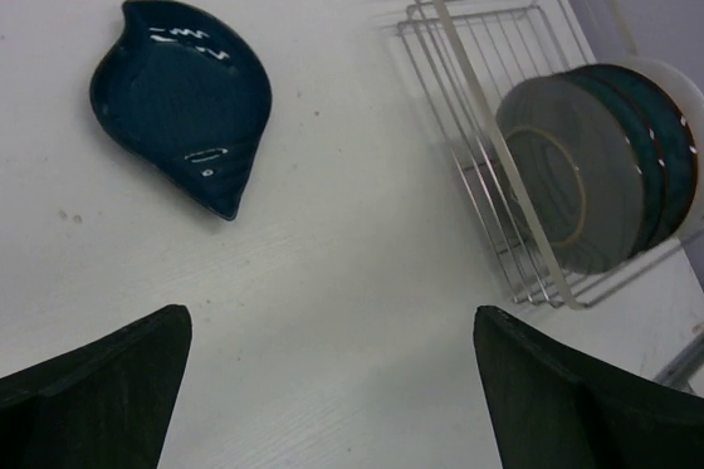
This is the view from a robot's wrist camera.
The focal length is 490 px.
Do we move right or left to line up with the dish near (179, 92)? Tell me briefly.
Answer:
With the gripper as reference, the dish near (179, 92) sits to the left.
